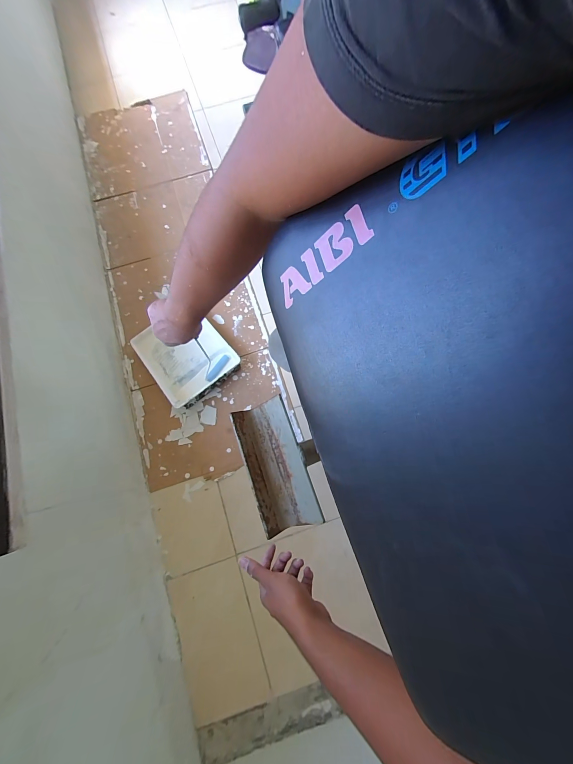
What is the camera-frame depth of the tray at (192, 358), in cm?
105.8
